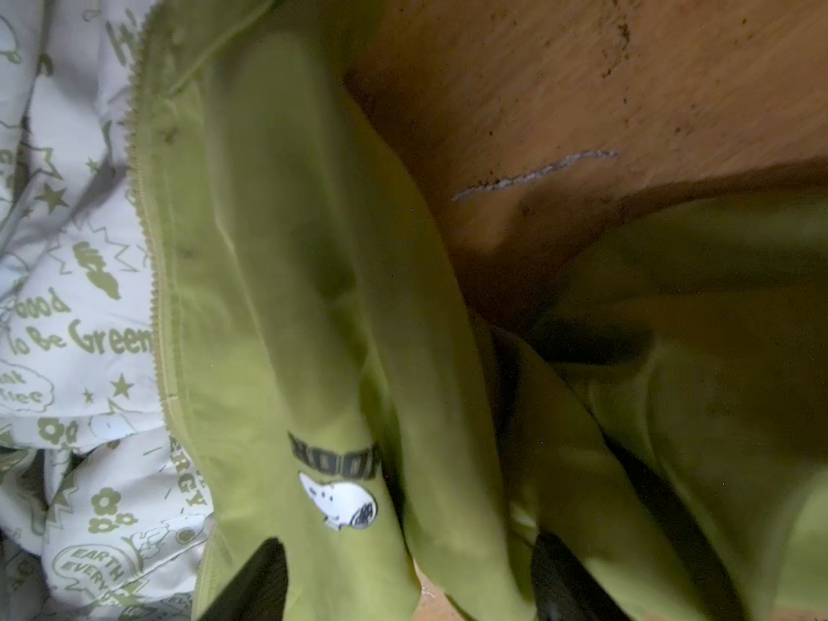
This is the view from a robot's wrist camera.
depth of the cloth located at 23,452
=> Approx. 26.8 cm
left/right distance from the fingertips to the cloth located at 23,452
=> 26.5 cm to the left
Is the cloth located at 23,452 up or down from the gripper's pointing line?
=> Down
